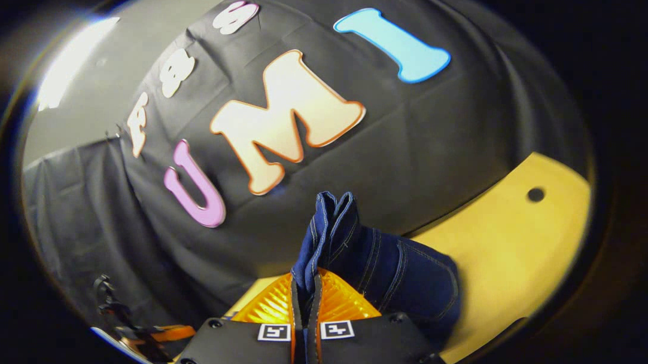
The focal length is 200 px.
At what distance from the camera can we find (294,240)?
0.551m

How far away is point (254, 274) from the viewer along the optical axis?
25.37 inches

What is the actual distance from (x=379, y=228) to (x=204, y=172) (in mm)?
571

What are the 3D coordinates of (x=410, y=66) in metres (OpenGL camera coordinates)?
(0.219, 0.317, -0.355)

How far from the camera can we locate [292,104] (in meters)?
0.445

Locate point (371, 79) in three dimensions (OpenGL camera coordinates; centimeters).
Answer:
(11.8, 27.4, -38.9)

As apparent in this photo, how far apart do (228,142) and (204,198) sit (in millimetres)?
252

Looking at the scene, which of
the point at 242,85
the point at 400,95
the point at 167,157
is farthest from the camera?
the point at 167,157

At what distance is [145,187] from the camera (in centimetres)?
65.9

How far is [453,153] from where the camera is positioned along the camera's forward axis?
395 mm

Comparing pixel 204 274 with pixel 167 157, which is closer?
pixel 167 157

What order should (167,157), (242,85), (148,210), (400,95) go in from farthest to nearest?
(148,210) → (167,157) → (242,85) → (400,95)

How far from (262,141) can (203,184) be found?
11.09 inches

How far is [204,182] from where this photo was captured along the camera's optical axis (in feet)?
1.816

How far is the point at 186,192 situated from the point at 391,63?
80.9 centimetres

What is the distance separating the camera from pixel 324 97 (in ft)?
1.391

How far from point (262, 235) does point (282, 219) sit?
106mm

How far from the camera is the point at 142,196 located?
26.97 inches

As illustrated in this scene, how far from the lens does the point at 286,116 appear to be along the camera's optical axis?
1.491 feet

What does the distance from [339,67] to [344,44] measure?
90mm

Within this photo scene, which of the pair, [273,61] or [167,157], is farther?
[167,157]

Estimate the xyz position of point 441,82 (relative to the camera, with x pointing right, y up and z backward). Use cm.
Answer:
(29.9, 27.7, -34.8)

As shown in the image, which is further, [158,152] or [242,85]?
[158,152]
